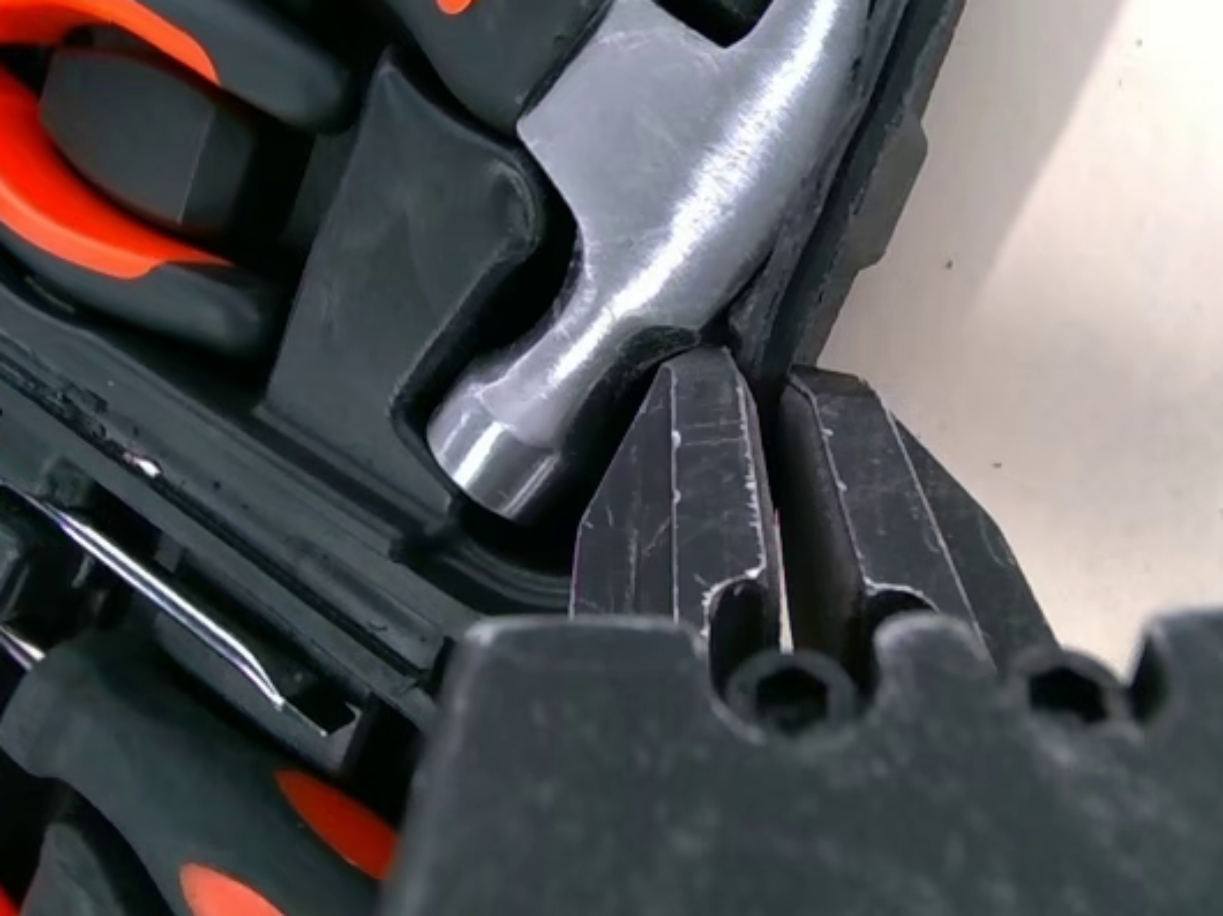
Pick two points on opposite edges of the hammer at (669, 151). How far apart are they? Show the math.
True span ≈ 3.0 cm
Edge pixels: (564, 74), (779, 233)
Apparent span = √((779 − 564)² + (233 − 74)²) = 267 px
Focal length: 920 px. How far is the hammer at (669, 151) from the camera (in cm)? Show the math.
Distance from the camera = focal length × true span ÷ apparent span = 920 × 3.0 ÷ 267 = 10.3 cm
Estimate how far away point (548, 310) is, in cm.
11.7
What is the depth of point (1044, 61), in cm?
12.1
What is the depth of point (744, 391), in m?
0.09
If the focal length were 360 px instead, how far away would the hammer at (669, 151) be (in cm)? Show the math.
Distance from the camera = focal length × true span ÷ apparent span = 360 × 3.0 ÷ 267 = 4.0 cm
